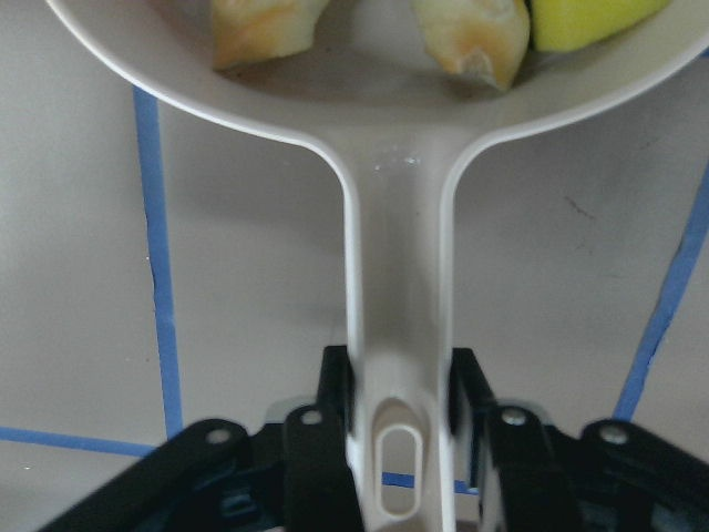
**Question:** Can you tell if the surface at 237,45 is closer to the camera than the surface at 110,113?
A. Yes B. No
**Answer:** A

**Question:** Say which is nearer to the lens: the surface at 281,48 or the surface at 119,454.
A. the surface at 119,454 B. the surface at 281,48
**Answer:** B

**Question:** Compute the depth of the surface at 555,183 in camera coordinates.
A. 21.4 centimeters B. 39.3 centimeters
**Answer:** A

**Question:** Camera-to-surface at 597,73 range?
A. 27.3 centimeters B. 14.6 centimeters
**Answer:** B

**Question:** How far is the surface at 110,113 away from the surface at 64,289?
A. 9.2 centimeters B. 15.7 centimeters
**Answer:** A

